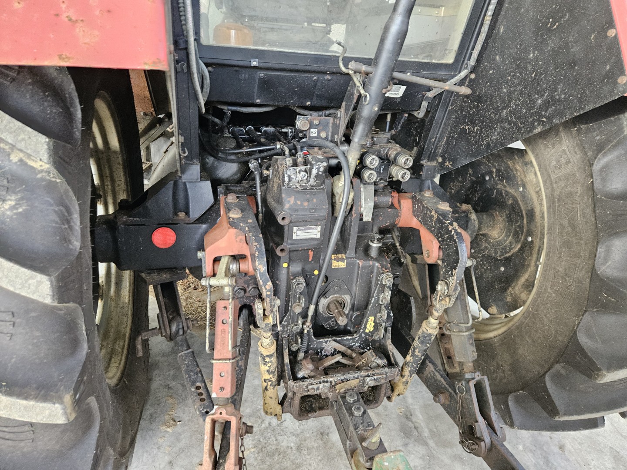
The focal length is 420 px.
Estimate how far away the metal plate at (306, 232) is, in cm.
140.0
